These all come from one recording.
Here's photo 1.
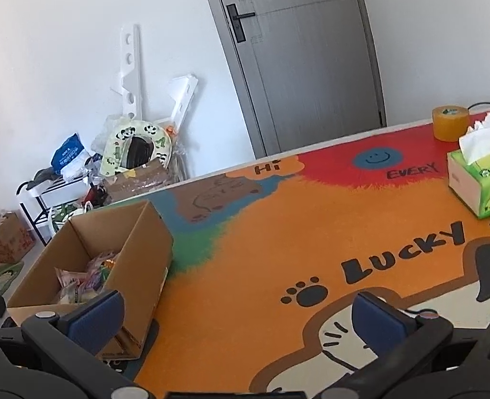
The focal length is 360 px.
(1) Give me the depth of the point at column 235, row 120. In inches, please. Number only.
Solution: 82.5
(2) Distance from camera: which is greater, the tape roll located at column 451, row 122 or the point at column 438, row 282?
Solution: tape roll located at column 451, row 122
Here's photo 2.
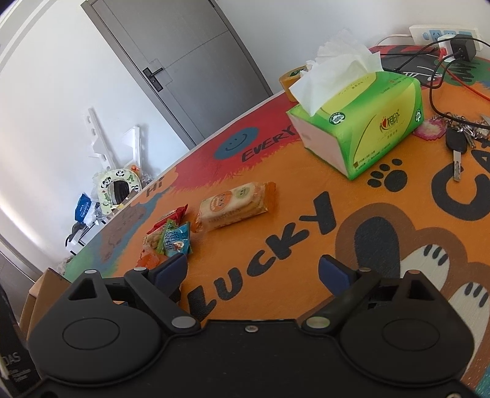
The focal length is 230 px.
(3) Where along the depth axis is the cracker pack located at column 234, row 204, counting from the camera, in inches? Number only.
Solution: 9.3
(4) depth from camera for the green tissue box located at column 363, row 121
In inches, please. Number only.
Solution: 6.7
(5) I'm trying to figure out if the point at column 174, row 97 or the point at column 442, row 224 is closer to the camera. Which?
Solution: point at column 442, row 224
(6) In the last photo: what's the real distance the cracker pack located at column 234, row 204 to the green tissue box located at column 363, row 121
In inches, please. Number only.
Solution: 5.9
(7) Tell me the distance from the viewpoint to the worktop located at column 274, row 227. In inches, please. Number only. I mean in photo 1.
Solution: 20.5
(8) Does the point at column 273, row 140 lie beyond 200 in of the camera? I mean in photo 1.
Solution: nope
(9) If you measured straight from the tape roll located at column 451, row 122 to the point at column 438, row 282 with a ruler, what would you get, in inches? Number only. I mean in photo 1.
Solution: 15.0
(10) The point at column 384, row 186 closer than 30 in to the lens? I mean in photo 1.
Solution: yep
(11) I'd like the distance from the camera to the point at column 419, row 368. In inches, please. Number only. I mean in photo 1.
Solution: 2.6
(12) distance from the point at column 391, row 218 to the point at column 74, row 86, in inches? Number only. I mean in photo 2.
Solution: 82.9
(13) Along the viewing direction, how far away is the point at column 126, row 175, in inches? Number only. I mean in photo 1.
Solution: 73.2
